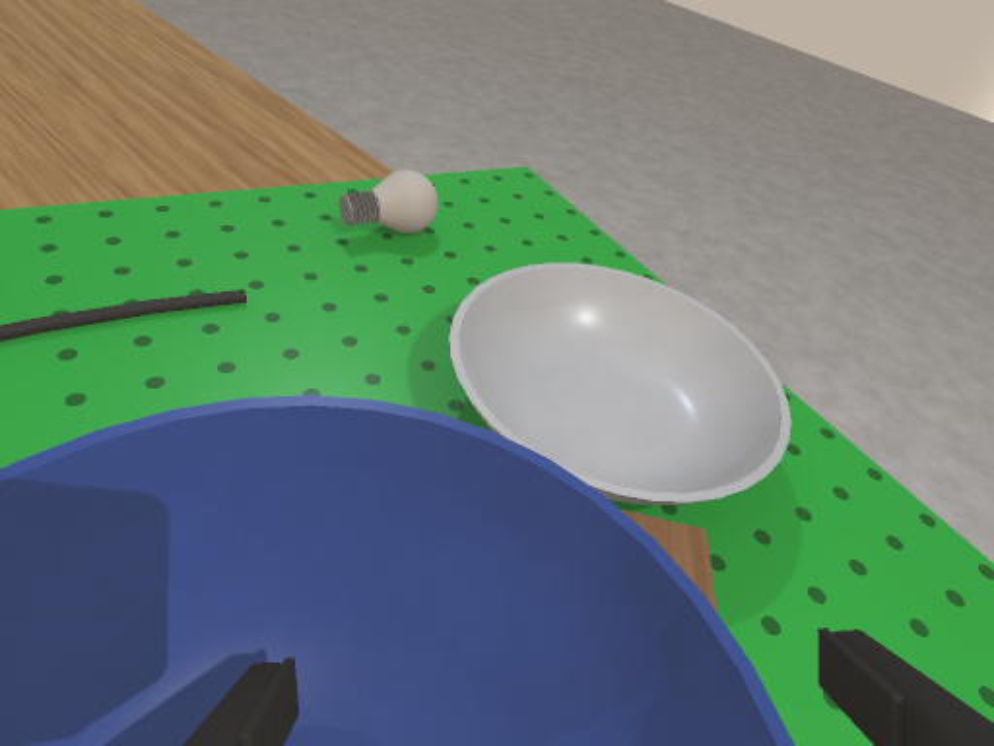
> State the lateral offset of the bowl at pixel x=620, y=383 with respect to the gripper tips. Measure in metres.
right by 0.04
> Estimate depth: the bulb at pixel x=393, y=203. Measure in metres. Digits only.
0.28
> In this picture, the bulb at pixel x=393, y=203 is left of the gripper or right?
left
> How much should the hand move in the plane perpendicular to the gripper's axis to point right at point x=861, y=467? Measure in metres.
right by 0.13 / up by 0.01
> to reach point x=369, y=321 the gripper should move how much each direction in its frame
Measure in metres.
left by 0.06 / up by 0.07 / forward by 0.13
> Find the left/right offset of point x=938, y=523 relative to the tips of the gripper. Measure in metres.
right by 0.15
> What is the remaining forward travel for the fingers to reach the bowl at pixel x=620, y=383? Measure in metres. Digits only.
0.12
